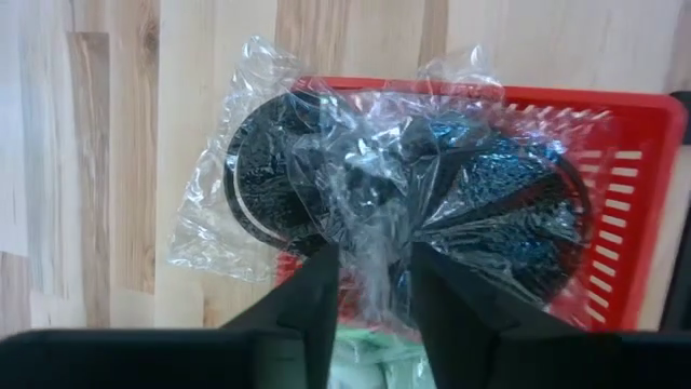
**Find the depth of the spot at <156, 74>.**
24.3 centimetres

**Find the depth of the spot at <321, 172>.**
13.1 centimetres

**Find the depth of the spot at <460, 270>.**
8.4 centimetres

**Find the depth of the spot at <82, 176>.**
27.1 centimetres

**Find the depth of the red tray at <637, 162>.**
13.9 centimetres

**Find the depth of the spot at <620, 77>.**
17.5 centimetres

